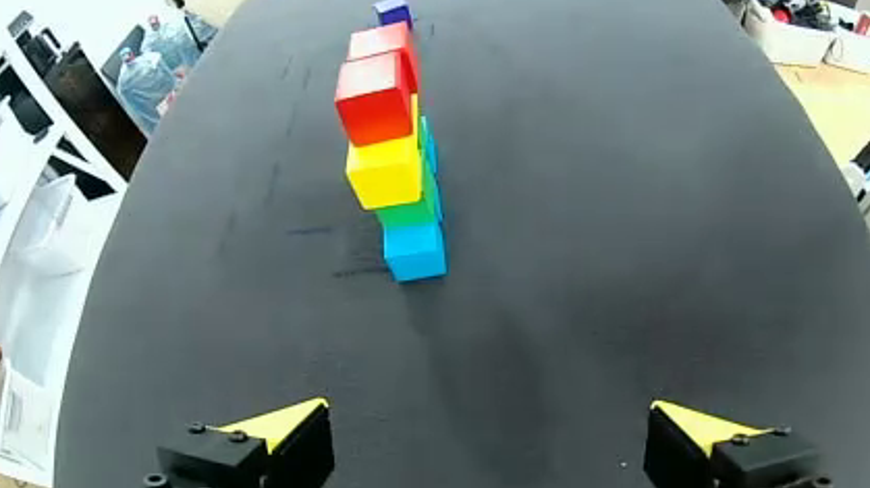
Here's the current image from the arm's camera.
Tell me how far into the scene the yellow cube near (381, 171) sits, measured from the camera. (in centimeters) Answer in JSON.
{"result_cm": 20}
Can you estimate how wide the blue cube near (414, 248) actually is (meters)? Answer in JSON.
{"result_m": 0.03}
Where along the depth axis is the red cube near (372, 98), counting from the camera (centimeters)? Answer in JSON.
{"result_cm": 18}
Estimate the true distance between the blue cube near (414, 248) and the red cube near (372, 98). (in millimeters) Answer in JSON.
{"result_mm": 89}
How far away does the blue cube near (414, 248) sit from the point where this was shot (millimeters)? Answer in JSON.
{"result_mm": 241}
